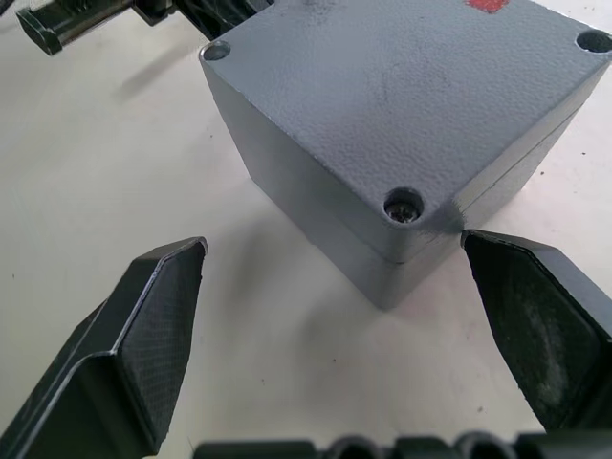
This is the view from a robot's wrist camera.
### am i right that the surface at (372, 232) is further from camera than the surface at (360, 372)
No.

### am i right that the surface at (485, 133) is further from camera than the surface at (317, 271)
No.

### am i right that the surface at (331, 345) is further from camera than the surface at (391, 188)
Yes.

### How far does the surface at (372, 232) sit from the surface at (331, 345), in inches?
My estimate is 2.0in.

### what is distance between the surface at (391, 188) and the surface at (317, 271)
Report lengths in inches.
About 2.3in, straight-line.

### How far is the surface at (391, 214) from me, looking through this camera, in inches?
The depth is 2.9in.

